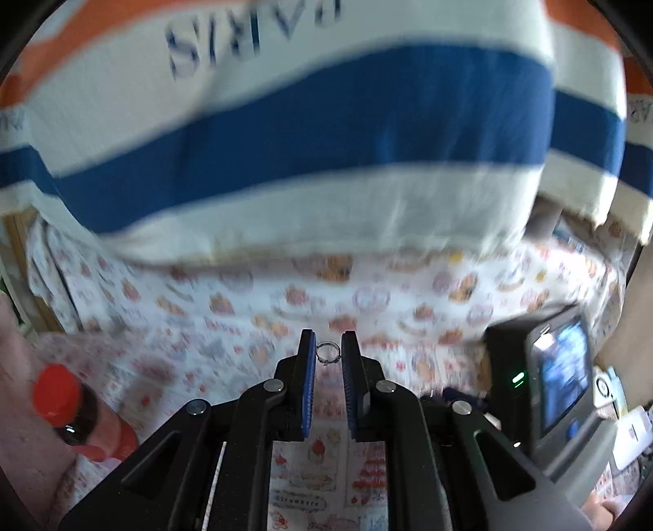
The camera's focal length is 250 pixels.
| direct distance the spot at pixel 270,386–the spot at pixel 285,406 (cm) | 0.9 |
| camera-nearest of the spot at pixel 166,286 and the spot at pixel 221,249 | spot at pixel 221,249 |
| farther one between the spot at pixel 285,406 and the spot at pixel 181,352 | spot at pixel 181,352 |
